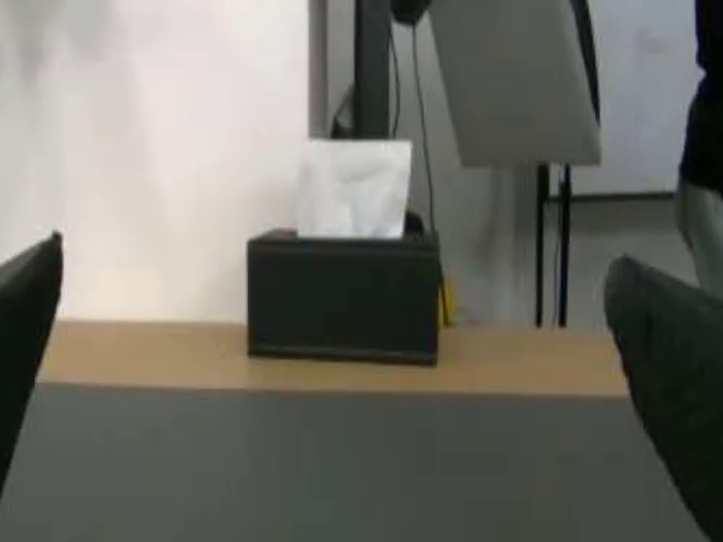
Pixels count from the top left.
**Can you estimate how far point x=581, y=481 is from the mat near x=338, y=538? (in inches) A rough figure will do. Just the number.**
7

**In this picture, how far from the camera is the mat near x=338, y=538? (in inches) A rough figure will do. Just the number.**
16

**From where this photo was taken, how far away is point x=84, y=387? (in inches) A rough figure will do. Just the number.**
24

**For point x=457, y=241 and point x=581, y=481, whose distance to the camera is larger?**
point x=457, y=241

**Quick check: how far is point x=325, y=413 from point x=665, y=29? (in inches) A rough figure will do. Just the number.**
105

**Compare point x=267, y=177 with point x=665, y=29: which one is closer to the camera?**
point x=267, y=177

